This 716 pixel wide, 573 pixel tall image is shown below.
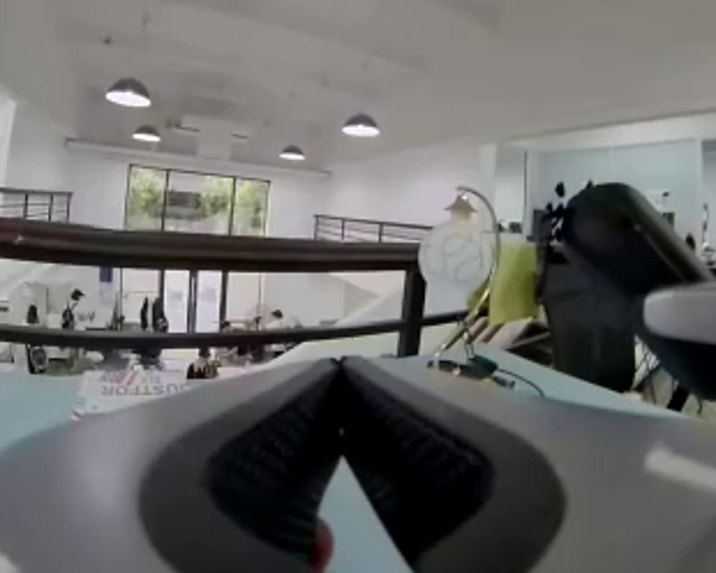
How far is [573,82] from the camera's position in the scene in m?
3.071

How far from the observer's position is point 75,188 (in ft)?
15.337

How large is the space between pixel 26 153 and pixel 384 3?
207.61 inches

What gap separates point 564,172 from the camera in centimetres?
474.9

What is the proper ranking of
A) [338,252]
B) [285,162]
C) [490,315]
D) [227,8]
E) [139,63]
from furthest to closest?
[285,162]
[139,63]
[227,8]
[490,315]
[338,252]

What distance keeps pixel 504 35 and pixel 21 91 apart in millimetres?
6207

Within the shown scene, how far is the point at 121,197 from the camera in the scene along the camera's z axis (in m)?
5.198

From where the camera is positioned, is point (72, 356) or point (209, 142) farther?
point (209, 142)

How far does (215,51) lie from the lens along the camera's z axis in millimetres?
3785

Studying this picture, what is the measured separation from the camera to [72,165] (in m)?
4.577

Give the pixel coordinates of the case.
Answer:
(627, 246)

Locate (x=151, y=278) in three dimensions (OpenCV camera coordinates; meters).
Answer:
(-4.151, 0.005, 6.428)

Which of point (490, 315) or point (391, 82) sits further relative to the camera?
point (391, 82)

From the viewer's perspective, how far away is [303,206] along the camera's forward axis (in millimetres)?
6465

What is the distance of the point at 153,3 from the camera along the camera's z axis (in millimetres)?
2666

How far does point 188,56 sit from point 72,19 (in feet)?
5.417

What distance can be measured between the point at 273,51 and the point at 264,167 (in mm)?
2656

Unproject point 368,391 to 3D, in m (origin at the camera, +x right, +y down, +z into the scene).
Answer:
(0.003, 0.029, 0.098)
